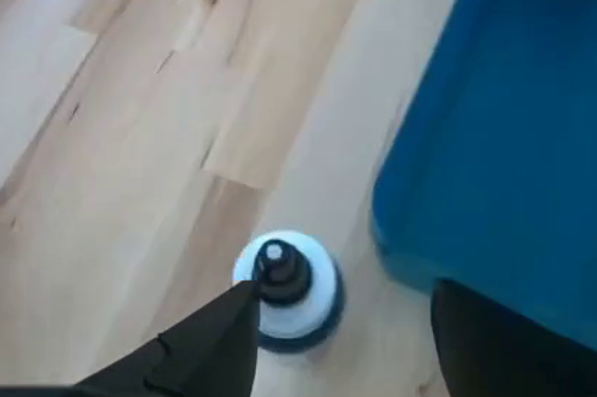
How far must I push the gripper forward so the fingertips line up with the blue tray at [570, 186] in millimetres? No need to be exact. Say it as you would aloud. Answer: one hundred twenty-six millimetres
In this wrist-cam shot, is the blue tray on the left or the right side of the fingers? Answer: right
